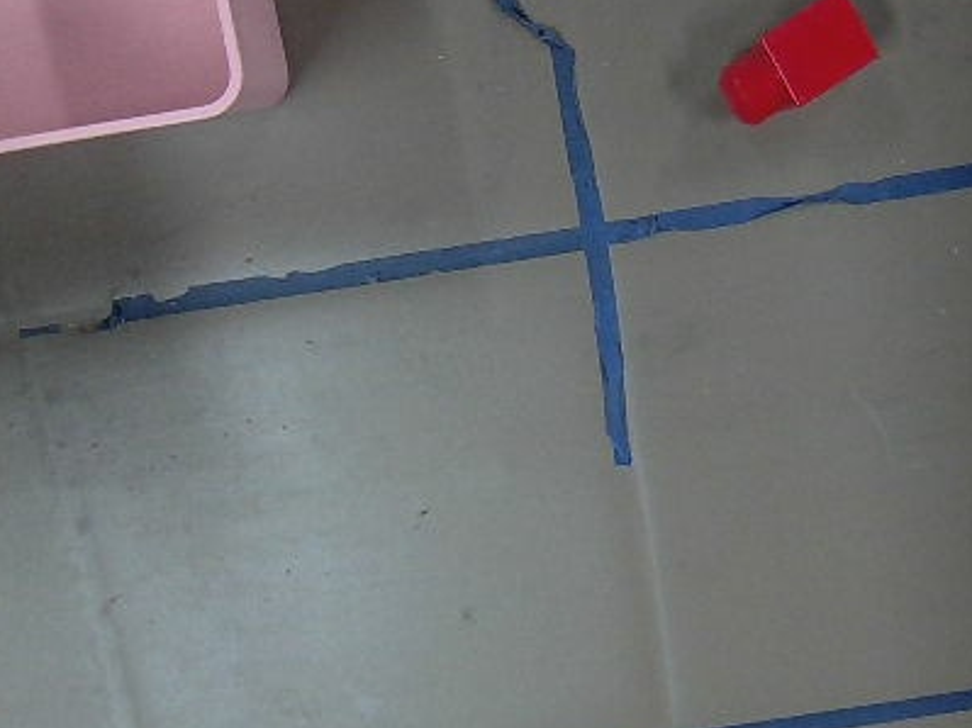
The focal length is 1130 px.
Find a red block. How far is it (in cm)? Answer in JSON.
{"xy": [802, 52], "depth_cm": 43.7}
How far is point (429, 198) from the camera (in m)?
0.477
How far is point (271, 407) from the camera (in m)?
0.494
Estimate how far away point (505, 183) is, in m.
0.477
